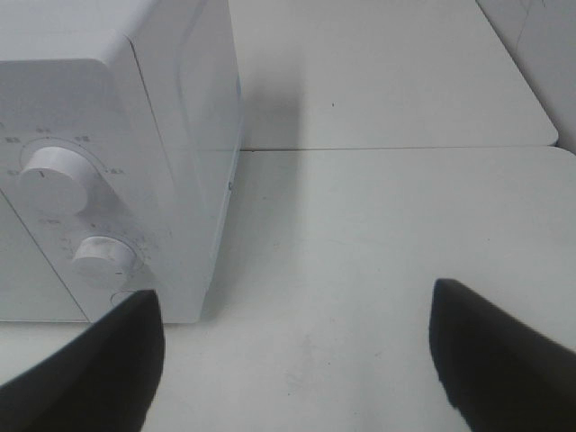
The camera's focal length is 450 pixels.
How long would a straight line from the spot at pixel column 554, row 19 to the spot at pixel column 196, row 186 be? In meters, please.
approximately 0.488 m
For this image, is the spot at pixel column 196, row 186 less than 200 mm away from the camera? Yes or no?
no
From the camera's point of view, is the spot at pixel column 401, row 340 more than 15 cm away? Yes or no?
yes
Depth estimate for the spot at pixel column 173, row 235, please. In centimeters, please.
approximately 31.0 cm
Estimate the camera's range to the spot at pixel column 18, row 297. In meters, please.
approximately 0.357 m
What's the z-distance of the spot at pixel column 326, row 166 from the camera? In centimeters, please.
approximately 53.5 cm
